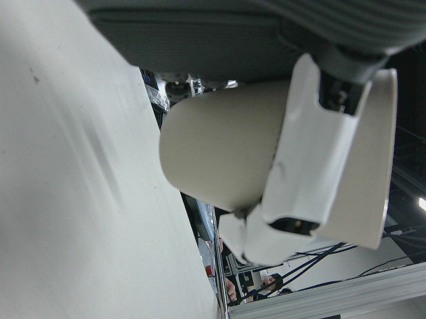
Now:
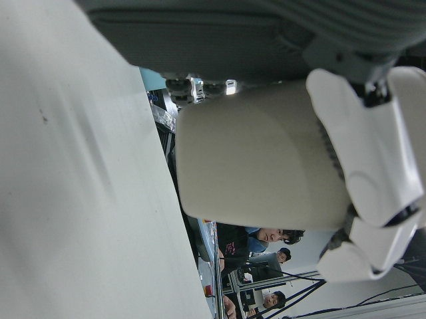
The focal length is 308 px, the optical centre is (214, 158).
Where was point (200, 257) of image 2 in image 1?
[200, 238]
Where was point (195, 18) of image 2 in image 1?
on the gripper
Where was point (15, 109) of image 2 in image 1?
[5, 67]
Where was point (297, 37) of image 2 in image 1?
on the gripper
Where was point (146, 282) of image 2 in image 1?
[149, 256]
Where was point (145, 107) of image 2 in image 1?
[139, 82]
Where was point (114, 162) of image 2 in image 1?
[111, 134]
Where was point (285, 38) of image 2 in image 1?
on the gripper
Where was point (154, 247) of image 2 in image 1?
[155, 222]
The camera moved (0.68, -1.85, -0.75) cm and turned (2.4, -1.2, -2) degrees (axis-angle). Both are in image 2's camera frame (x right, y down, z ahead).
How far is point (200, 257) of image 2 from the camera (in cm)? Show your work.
Match in image 1: (200, 238)
Lens distortion: small
Without the rotation = (200, 238) rotated by (-2.4, 1.2, 2) degrees = (203, 251)
Disparity in y = 251 − 257 = -6 px, too small to triangulate
Estimated depth ≈ 77.1 cm
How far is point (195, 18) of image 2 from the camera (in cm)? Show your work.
Match in image 1: it moves with the camera, so can't triangulate
Estimated depth ≈ 7.2 cm
